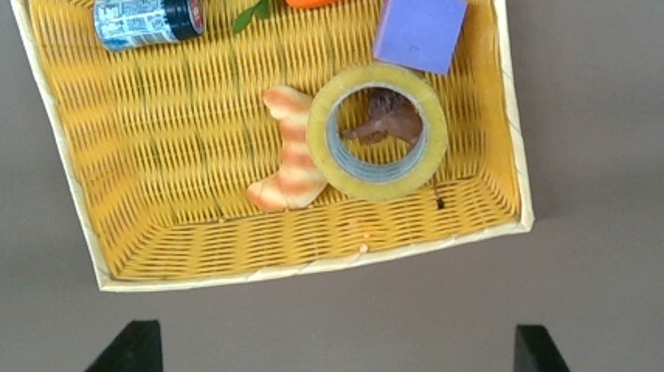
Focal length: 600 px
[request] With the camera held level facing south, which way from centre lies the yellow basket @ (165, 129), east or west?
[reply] east
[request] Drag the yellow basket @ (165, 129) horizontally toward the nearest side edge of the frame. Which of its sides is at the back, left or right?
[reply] right
